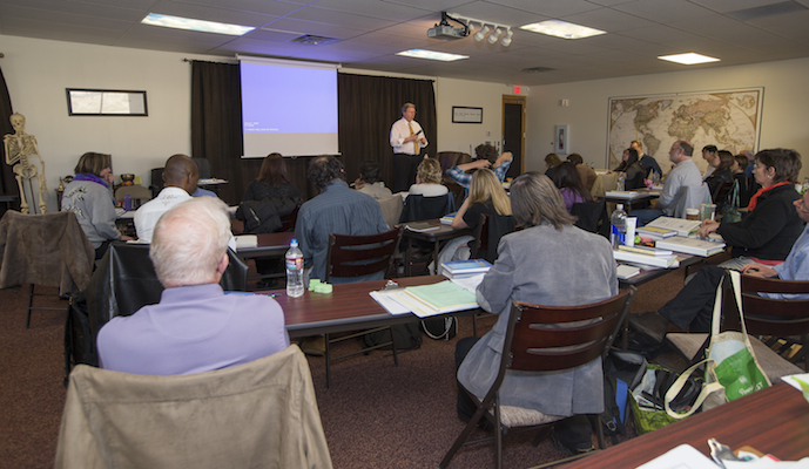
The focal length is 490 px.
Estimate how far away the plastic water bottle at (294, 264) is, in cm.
213.4
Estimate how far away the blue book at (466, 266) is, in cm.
231.4
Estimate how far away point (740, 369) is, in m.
1.455
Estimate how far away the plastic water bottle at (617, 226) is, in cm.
276.8
